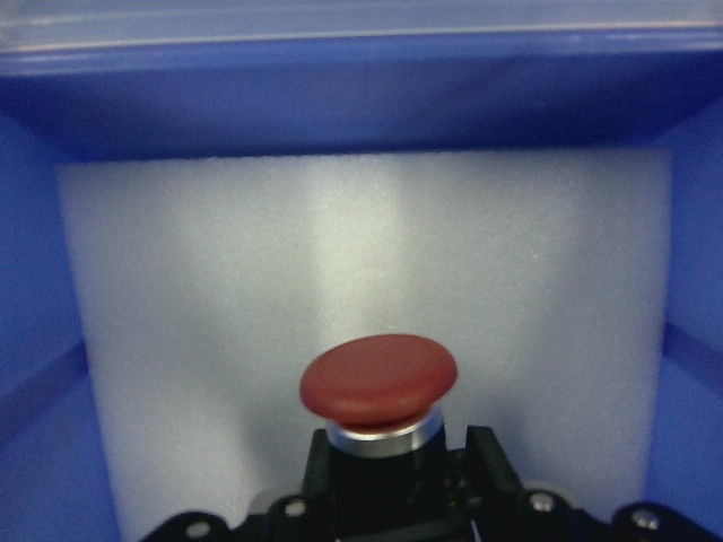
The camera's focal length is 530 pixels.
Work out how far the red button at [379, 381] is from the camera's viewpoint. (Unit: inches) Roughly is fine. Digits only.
5
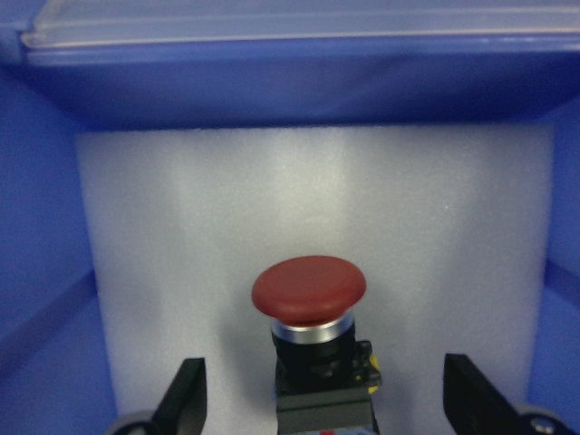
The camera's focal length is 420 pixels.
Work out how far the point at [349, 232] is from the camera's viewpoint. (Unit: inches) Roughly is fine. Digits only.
6
